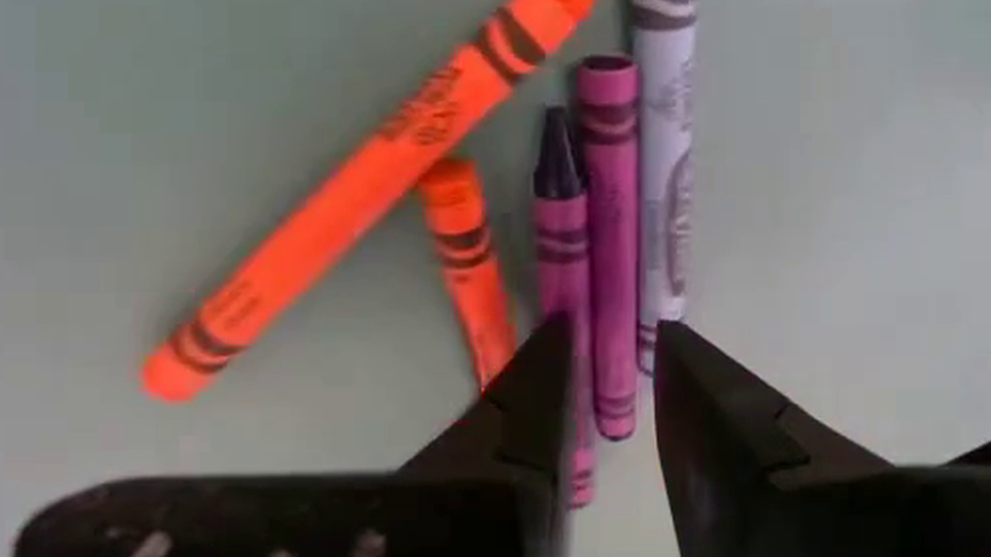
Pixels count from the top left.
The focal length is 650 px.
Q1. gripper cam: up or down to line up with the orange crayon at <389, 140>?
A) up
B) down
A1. A) up

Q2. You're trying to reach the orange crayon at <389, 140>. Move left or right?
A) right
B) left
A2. B) left

